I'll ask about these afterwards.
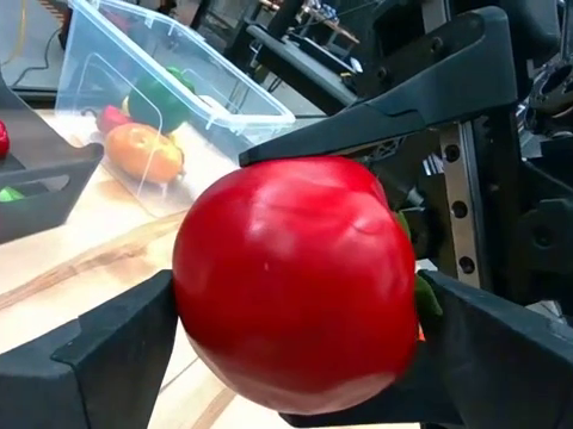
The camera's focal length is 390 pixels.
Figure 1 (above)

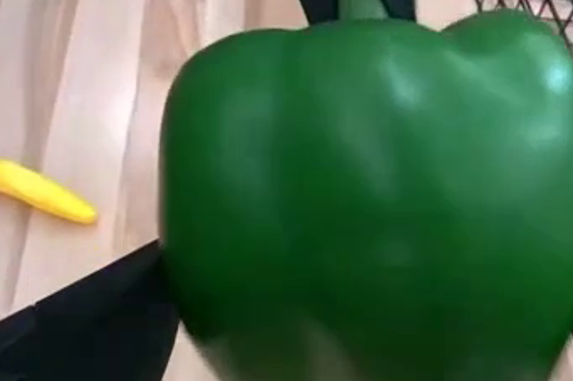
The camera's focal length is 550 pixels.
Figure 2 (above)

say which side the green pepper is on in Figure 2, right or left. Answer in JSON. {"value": "right"}
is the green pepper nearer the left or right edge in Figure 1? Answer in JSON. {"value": "left"}
